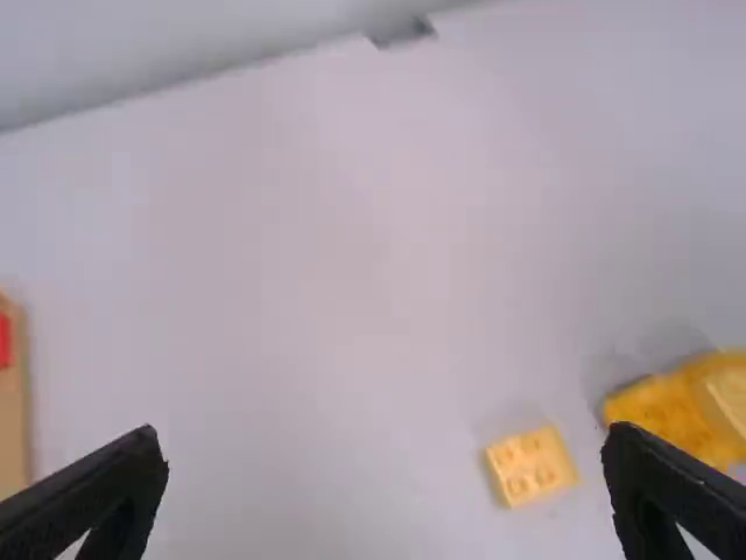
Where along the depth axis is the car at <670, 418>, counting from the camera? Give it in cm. Depth: 25.1 centimetres.
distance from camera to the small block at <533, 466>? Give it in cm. Roughly 24.2 centimetres from the viewpoint.
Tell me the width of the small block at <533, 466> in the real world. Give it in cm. About 4.6 centimetres.
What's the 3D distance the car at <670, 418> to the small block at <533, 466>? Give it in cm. Around 8.4 centimetres, point to point.
